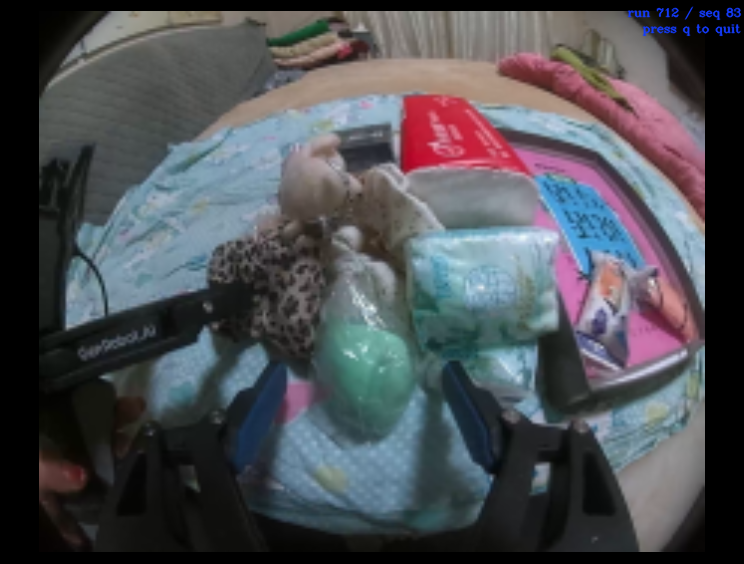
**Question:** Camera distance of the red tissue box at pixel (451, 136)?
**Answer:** 125 mm

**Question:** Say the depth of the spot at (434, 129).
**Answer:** 134 mm

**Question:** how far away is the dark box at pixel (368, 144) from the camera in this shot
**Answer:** 176 mm

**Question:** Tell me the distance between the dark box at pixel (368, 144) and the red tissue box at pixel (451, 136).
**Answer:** 75 mm

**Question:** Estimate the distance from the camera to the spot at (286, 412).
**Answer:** 133 mm

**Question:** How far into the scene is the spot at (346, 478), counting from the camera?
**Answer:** 114 mm

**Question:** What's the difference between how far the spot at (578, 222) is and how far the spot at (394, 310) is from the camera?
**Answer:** 62 mm

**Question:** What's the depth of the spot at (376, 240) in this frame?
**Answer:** 129 mm

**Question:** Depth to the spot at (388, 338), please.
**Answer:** 110 mm

